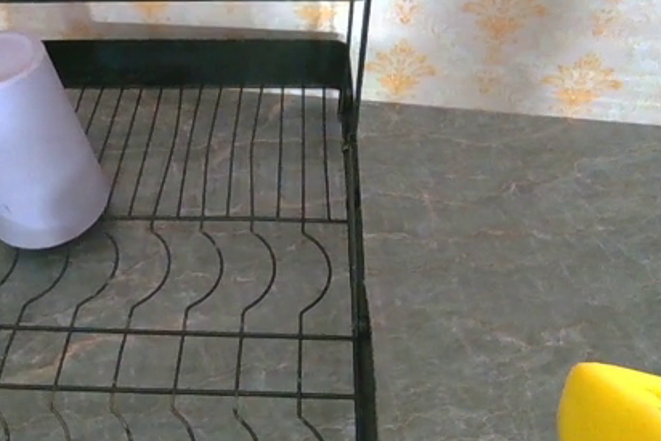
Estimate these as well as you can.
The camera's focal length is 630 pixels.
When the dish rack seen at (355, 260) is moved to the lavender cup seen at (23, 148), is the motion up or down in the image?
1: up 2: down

1

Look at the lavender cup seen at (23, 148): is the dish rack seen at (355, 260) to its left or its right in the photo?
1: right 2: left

1

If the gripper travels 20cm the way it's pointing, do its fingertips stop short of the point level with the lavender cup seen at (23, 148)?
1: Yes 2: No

1

